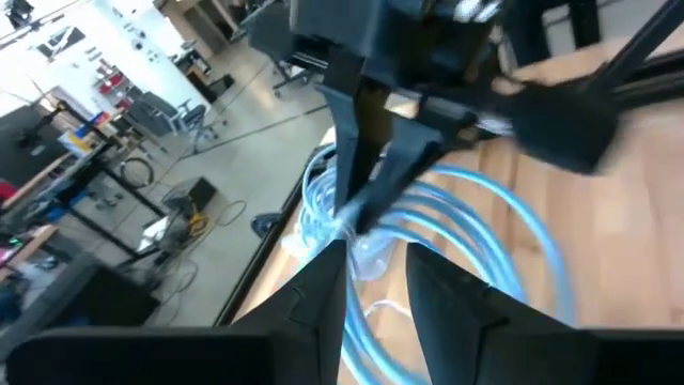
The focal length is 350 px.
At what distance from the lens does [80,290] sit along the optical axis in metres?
2.317

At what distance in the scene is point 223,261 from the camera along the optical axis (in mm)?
2648

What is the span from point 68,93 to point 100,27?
1.052 m

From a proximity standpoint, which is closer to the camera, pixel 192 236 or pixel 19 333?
pixel 19 333

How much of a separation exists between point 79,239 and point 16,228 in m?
0.480

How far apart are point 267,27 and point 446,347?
179 millimetres

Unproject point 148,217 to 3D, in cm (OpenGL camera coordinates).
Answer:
(-216.6, -23.2, -378.2)

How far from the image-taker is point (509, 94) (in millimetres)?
136

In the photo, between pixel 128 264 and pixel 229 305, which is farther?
pixel 128 264

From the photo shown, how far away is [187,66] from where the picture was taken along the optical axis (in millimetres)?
5666

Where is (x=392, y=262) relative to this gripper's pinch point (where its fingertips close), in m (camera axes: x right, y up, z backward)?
(0.053, -0.068, -0.346)

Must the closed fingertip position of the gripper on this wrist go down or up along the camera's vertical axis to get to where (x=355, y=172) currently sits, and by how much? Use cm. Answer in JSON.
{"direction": "up", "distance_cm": 3.1}

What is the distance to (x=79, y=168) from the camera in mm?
2963

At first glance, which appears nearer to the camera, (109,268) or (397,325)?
(397,325)

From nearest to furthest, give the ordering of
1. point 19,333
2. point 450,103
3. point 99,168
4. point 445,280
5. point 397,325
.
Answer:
point 445,280
point 450,103
point 397,325
point 19,333
point 99,168

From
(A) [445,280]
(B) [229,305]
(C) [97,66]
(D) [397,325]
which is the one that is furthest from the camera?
(C) [97,66]

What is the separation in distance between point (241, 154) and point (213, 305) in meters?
2.194

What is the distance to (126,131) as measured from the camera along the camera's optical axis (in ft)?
16.675

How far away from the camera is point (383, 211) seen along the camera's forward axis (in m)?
0.181

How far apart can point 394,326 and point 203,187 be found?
3652mm

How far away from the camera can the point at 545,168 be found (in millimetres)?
422

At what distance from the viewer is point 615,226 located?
0.335 metres

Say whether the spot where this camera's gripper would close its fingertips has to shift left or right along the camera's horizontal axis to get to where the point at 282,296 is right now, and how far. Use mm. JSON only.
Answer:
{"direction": "left", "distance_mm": 23}

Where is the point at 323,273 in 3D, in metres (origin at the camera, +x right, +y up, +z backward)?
(-0.005, -0.018, -0.082)

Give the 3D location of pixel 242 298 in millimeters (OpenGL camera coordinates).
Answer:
(-168, -167, -563)

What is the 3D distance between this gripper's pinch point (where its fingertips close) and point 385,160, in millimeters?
78

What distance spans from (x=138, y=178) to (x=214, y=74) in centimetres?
313.2
